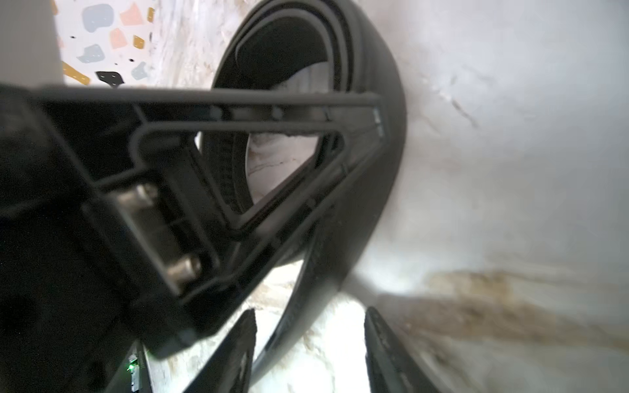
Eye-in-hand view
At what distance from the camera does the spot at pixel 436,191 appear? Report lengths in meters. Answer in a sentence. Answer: It's roughly 0.080 meters from the lens.
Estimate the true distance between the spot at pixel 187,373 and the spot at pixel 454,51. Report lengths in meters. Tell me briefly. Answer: About 0.346 meters apart.
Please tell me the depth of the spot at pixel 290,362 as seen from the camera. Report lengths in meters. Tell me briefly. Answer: 0.131 meters from the camera.
